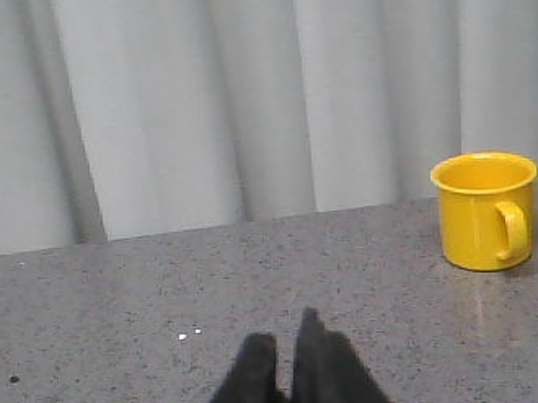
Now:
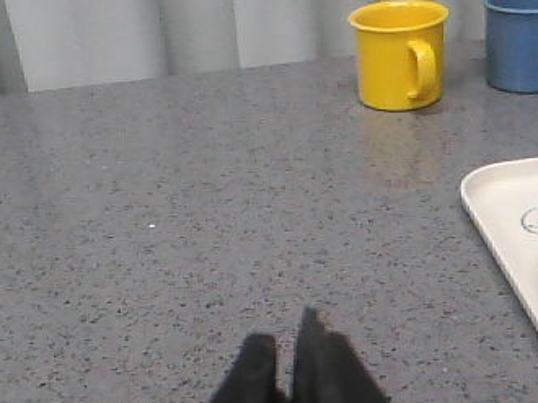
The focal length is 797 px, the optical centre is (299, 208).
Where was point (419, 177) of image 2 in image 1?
[515, 360]
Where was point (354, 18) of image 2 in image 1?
[437, 176]
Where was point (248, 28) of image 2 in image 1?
[325, 173]
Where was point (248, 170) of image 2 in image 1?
hidden
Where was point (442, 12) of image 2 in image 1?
[531, 169]
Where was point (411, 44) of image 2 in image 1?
[499, 206]
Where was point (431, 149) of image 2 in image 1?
[525, 322]
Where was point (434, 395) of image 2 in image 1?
out of view
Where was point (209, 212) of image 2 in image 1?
hidden
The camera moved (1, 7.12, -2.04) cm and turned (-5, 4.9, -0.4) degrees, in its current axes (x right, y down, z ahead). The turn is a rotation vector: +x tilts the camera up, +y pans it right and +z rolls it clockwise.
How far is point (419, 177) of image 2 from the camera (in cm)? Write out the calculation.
Same point in image 1: (515, 360)
Lens distortion: small
Corrected for the turn = (515, 360) rotated by (5, -4.9, 0.4) degrees = (440, 288)
Parallax in y = 288 − 177 = 111 px
Pixels from centre = 288 − 208 = 80 px
Depth = (focal length × move down − pixels from centre × move ahead) ÷ parallax = (797 × 7.12 − 80 × (-2.04)) ÷ 111 = (5674.64 − (-163.2)) ÷ 111 = 5837.84 ÷ 111 = 52.6 cm
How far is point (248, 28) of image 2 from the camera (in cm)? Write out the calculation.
Same point in image 1: (325, 173)
Lens distortion: small
Corrected for the turn = (325, 173) rotated by (5, -4.9, 0.4) degrees = (257, 103)
Parallax in y = 103 − 28 = 75 px
Pixels from centre = 103 − 208 = -105 px
Depth = (focal length × move down − pixels from centre × move ahead) ÷ parallax = (797 × 7.12 − (-105) × (-2.04)) ÷ 75 = (5674.64 − 214.2) ÷ 75 = 5460.44 ÷ 75 = 72.8 cm
